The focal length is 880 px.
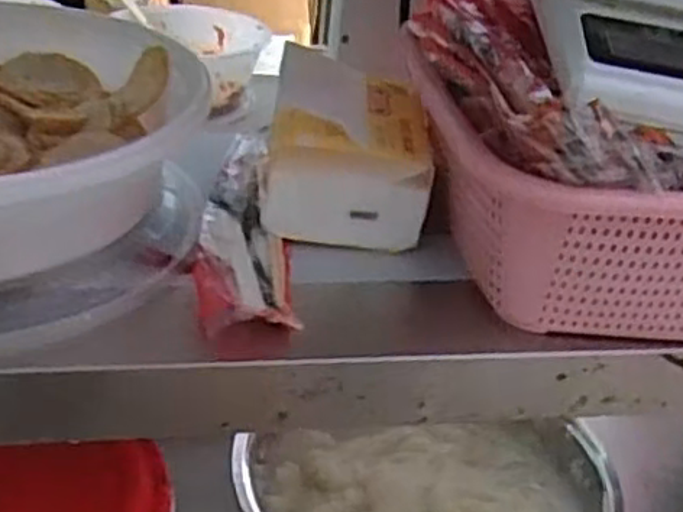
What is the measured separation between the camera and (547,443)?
0.730m

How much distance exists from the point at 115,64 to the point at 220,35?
449 millimetres

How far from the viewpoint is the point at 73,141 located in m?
0.442

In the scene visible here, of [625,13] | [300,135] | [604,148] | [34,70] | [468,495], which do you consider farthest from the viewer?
[468,495]

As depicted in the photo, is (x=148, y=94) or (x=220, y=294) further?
(x=148, y=94)

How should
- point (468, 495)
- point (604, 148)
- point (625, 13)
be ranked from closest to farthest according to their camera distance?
1. point (604, 148)
2. point (625, 13)
3. point (468, 495)

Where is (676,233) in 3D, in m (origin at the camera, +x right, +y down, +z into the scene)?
(0.156, -0.010, 0.408)

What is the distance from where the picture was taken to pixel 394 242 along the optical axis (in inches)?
19.30

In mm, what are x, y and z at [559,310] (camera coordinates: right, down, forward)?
(107, 27, 433)

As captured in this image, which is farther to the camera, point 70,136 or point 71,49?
point 71,49

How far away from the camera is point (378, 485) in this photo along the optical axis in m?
0.658

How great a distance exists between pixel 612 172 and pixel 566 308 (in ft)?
0.293

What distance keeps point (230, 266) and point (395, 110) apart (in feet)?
0.480

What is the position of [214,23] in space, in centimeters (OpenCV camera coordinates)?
(-13.8, -25.2, 96.0)

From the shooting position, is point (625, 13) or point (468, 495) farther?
point (468, 495)

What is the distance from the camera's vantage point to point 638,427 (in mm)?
869

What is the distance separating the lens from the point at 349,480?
2.174ft

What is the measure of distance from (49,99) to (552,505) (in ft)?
1.512

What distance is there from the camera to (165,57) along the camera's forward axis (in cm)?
50.2

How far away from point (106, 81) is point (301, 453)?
0.325m

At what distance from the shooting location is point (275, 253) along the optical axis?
474 mm

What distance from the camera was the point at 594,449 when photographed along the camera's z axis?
70.0 cm
